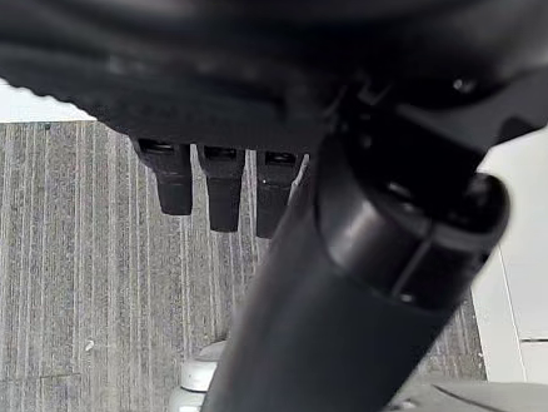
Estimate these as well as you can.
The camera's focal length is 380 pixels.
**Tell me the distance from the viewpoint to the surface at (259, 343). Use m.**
Around 0.063 m.

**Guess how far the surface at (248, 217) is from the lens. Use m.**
It's about 0.667 m away.

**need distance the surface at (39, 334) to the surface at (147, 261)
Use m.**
They're about 0.194 m apart.

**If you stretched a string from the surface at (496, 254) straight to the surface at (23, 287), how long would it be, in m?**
Estimated: 0.769 m.

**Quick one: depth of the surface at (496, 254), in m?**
Depth: 0.610 m.

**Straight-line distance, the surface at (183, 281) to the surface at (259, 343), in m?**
Approximately 0.590 m.

